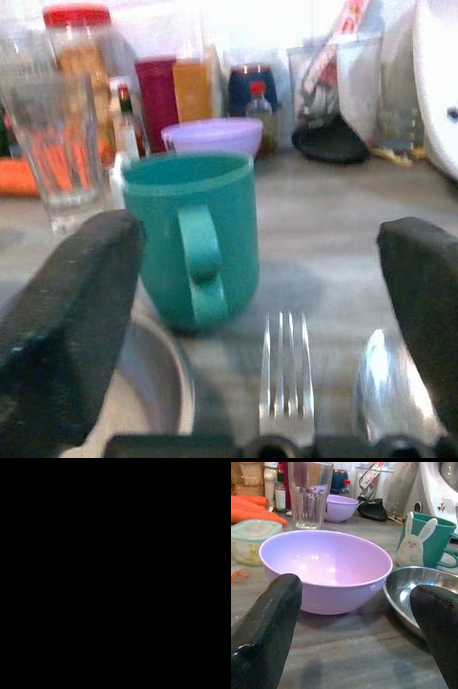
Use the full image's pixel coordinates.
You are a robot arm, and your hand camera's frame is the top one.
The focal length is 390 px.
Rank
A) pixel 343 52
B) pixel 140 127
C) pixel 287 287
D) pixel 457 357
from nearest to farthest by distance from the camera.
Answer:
pixel 457 357 → pixel 287 287 → pixel 343 52 → pixel 140 127

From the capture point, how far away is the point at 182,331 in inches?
8.74

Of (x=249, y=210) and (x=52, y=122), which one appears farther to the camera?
(x=52, y=122)

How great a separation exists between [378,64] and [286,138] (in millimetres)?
165

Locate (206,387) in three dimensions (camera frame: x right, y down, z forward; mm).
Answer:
(-10, 74, 183)

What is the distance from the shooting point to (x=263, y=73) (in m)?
0.571

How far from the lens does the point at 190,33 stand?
2.134 ft

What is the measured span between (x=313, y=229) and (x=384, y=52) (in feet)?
1.110

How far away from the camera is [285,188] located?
17.77 inches

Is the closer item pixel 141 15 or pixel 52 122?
pixel 52 122

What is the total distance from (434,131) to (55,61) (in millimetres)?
579

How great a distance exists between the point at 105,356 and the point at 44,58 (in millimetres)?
721

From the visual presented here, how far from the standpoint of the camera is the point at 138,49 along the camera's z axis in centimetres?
68.7

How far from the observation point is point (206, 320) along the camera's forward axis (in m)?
0.169

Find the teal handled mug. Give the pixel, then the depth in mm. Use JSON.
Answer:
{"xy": [192, 234], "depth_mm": 167}

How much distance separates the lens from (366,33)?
513mm

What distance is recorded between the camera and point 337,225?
0.342 meters

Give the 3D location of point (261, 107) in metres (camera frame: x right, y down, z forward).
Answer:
(0.049, -0.179, 0.570)

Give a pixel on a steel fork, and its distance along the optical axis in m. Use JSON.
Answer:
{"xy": [285, 378], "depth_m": 0.179}
